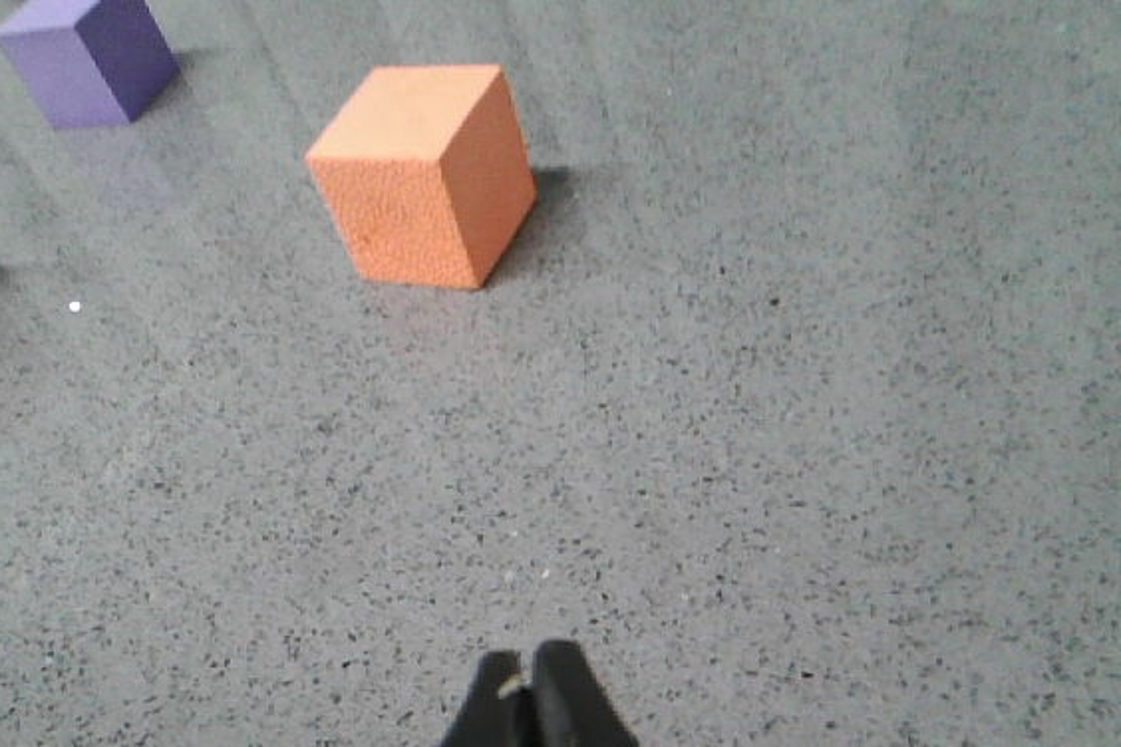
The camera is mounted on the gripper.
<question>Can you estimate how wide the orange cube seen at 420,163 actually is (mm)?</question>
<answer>About 89 millimeters</answer>
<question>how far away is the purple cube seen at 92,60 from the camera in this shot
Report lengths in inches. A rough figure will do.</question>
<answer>About 21 inches</answer>
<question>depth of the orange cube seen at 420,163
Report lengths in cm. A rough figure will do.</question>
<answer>About 35 centimeters</answer>
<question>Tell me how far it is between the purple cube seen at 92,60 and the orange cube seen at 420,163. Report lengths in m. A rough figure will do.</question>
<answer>About 0.30 meters</answer>
